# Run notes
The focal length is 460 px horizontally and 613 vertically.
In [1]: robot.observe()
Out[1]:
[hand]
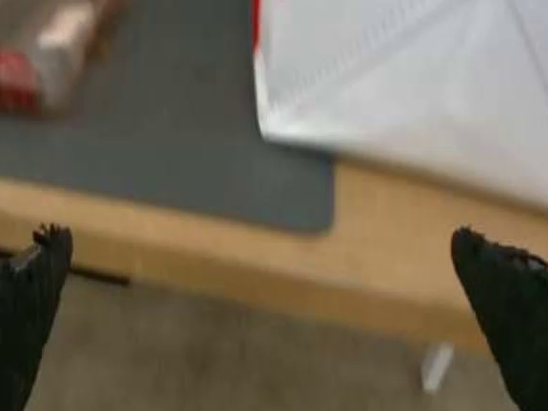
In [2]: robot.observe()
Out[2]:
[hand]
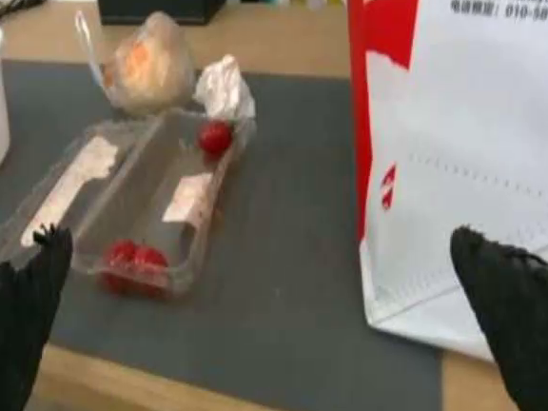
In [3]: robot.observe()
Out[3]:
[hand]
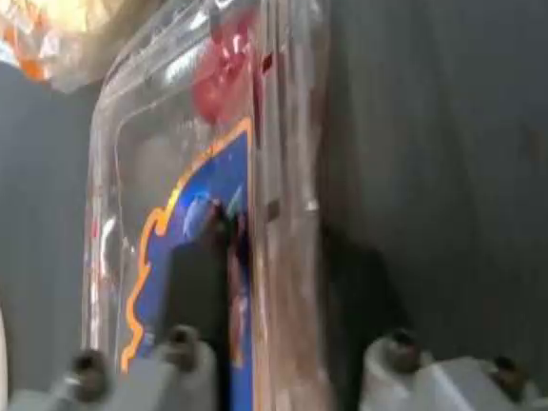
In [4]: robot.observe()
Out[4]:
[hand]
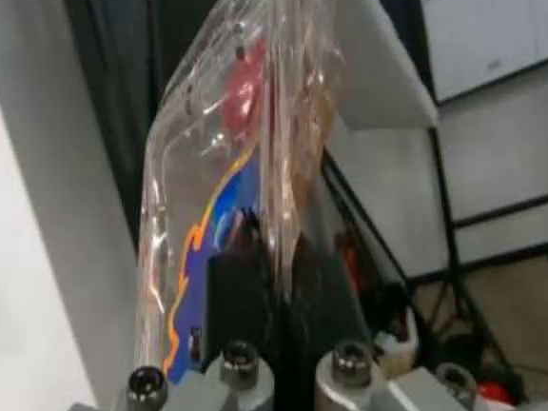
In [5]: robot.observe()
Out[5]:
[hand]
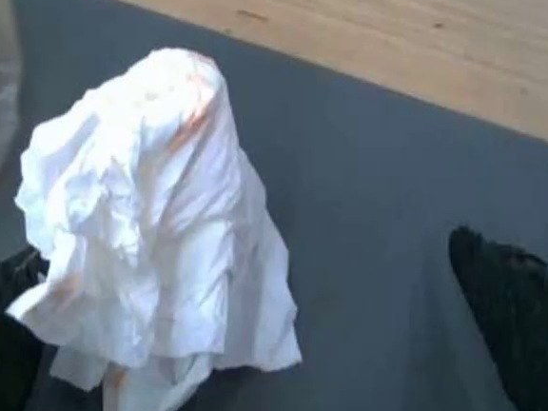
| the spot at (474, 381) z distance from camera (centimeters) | 11 |
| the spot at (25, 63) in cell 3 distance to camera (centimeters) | 24 |
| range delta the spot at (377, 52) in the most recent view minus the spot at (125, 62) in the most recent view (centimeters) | 3 |
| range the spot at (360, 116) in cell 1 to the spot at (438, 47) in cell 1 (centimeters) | 5 |
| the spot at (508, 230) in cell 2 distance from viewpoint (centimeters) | 25 |
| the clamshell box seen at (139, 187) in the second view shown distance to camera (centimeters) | 42 |
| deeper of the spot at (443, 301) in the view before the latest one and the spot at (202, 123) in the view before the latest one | spot at (443, 301) in the view before the latest one |
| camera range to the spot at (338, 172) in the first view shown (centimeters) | 29 |
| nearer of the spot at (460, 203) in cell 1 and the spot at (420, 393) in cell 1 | spot at (460, 203) in cell 1 |
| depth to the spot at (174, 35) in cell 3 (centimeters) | 18 |
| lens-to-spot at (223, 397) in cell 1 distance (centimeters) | 107 |
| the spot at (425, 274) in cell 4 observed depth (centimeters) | 317 |
